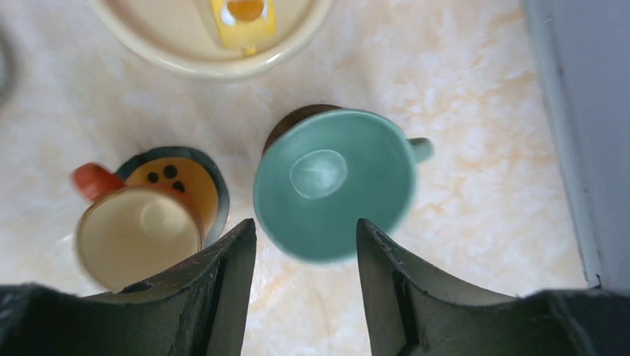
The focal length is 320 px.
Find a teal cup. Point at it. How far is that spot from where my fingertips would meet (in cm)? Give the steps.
Where the fingertips would meet: at (306, 224), depth ≈ 14.9 cm
Teal cup: at (337, 170), depth ≈ 23.8 cm
Ahead = object depth - fingertip depth = 23.8 - 14.9 = 8.9 cm
Right of the fingertips ≈ 2.0 cm
Down from the fingertips ≈ -2.7 cm
Total distance = √(ahead² + right² + down²) = √(8.9² + 2.0² + (-2.7)²) = 9.5 cm
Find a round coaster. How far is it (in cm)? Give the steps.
Pixel: (177, 167)
Opposite edges: (146, 152), (226, 218)
Apparent span = √((226 - 146)² + (218 - 152)²) = 104 px
True span ≈ 7.2 cm
Depth = focal length · true span / apparent span = 320 · 7.2 / 104 = 22.2 cm
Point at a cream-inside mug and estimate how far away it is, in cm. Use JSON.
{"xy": [138, 233], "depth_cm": 17.5}
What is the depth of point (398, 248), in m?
0.109
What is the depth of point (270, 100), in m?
0.231
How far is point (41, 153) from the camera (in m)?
0.209
